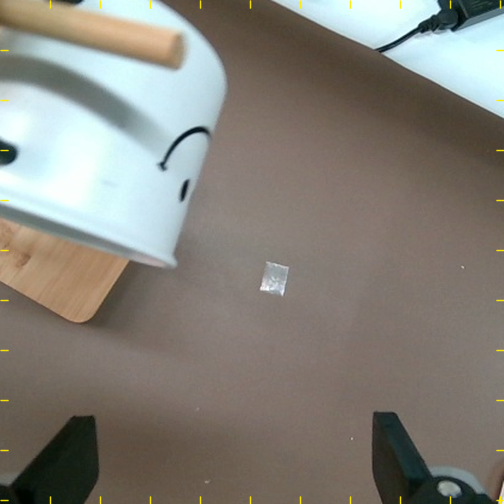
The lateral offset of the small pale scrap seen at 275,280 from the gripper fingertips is 0.7 inches to the right.
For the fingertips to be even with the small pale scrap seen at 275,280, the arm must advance 11.8 inches.
